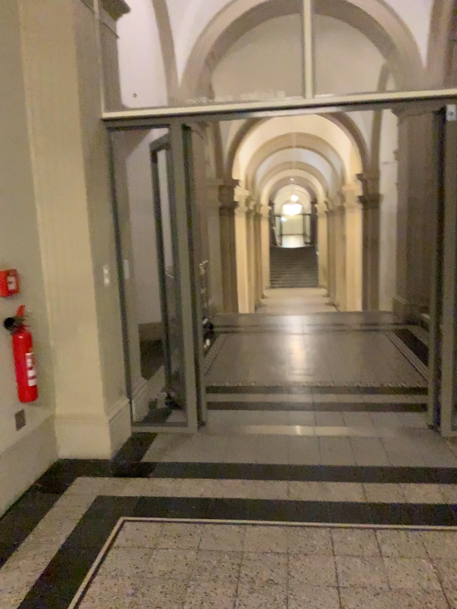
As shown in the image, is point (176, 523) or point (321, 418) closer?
point (176, 523)

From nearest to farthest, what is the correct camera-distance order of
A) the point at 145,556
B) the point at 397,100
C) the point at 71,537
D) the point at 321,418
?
the point at 145,556 < the point at 71,537 < the point at 397,100 < the point at 321,418

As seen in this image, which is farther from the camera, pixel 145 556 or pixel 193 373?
pixel 193 373

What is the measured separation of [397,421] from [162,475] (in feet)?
5.76

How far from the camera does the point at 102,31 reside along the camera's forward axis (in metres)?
3.42

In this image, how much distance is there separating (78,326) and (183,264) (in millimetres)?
806

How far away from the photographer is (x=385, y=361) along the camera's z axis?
4898 mm

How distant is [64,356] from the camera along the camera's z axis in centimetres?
322

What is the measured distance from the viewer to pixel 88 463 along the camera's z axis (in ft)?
10.5

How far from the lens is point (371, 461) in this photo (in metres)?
3.05

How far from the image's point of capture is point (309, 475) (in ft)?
9.56

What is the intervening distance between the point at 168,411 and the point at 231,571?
6.35 ft

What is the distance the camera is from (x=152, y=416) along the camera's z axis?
3.94 metres

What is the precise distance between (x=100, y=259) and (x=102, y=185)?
19.3 inches

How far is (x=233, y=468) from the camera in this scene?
3.05 metres

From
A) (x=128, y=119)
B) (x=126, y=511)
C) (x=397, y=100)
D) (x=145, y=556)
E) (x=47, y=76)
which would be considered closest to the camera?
(x=145, y=556)

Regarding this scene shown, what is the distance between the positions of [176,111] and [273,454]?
2275 millimetres

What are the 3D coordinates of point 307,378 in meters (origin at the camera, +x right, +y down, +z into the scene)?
(0.71, 0.69, 4.68)

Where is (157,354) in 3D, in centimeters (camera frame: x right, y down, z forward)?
(-68, 49, 481)

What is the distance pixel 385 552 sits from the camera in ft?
7.31

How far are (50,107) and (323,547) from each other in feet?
9.13

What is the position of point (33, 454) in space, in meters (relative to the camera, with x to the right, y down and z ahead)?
(-1.16, 0.90, 3.01)

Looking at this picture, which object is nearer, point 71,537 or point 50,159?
point 71,537
